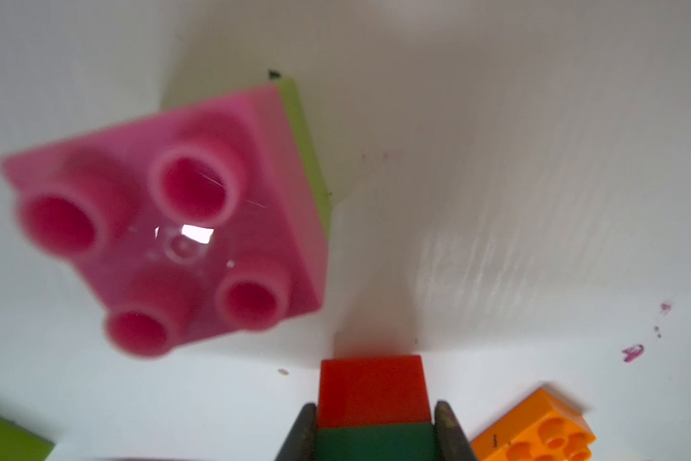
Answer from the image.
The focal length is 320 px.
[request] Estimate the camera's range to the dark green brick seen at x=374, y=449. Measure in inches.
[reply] 3.1
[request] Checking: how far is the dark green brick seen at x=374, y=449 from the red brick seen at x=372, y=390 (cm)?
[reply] 1.4
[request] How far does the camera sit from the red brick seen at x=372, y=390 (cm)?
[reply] 9.1
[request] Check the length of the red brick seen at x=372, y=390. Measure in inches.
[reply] 1.2
